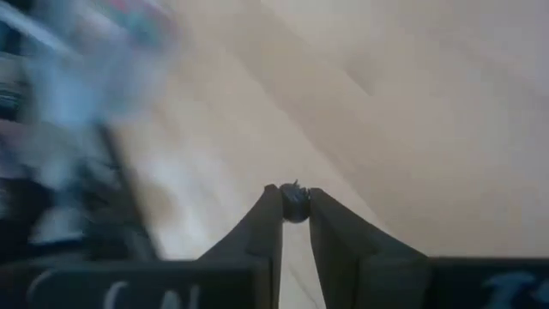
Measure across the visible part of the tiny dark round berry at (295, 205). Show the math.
True span ≈ 1.5 cm
Opposite edges: (293, 183), (298, 222)
Span in the image = √((298 - 293)² + (222 - 183)²) = 39 px
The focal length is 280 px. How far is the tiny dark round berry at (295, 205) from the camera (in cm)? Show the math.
Depth = focal length · true span / span in the image = 280 · 1.5 / 39 = 10.8 cm
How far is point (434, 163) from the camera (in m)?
0.143
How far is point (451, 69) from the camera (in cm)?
14.5
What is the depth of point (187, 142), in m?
0.277
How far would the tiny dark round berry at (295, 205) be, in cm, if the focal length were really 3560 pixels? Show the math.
Depth = focal length · true span / span in the image = 3560 · 1.5 / 39 = 136.9 cm
